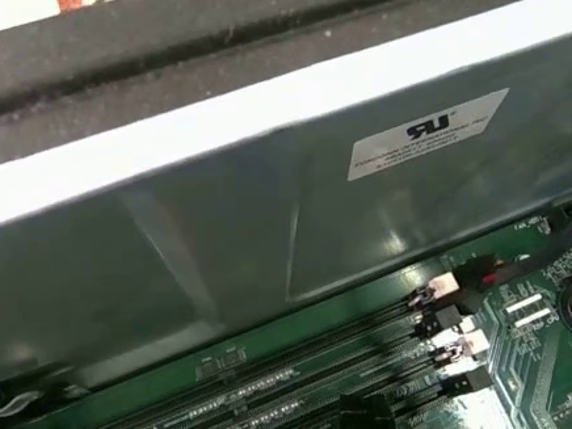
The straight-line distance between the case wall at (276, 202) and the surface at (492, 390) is one hundred twenty-seven millimetres.
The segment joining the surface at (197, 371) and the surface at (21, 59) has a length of one hundred fifty millimetres.
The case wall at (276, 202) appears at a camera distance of ninety-nine millimetres.
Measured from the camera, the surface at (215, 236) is one hundred two millimetres away.
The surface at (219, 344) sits one hundred eighty-four millimetres from the camera.
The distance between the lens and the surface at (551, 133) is one hundred twenty-three millimetres.
